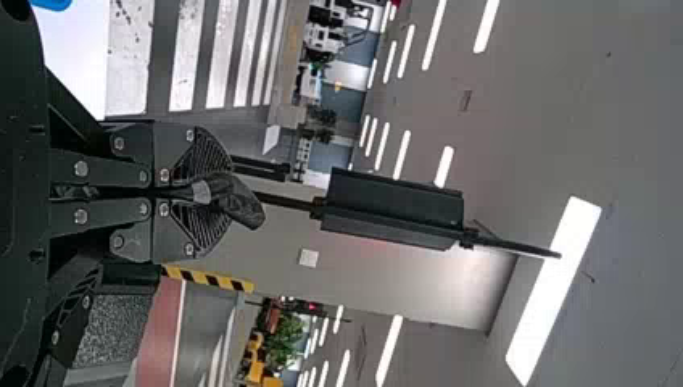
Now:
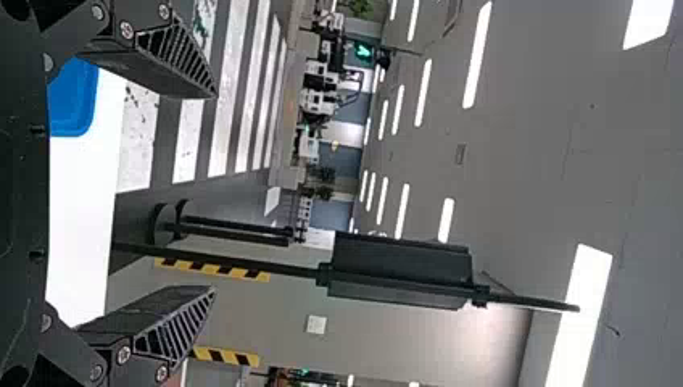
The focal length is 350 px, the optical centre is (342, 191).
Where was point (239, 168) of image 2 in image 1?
[238, 102]
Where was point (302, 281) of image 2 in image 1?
[296, 213]
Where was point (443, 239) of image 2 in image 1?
[439, 185]
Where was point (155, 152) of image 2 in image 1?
[150, 76]
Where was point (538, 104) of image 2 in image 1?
[553, 50]
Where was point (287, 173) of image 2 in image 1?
[287, 112]
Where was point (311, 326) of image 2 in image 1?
[304, 259]
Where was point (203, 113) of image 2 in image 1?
[201, 39]
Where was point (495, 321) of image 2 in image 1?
[480, 265]
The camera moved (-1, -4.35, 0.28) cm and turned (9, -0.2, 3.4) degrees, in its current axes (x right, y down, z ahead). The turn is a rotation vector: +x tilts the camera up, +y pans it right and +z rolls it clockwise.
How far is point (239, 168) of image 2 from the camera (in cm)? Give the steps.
In image 1: (238, 102)
Lens distortion: small
With the camera's turn undone = (238, 102) rotated by (-9, 0.2, -3.4) degrees = (239, 165)
Disparity in y = 165 - 168 = -3 px, too small to triangulate
Estimated depth ≈ 396.4 cm
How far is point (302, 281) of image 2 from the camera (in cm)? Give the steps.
In image 1: (296, 213)
Lens distortion: small
With the camera's turn undone = (296, 213) rotated by (-9, 0.2, -3.4) degrees = (299, 272)
Disparity in y = 272 - 281 = -9 px, too small to triangulate
Estimated depth ≈ 228.3 cm
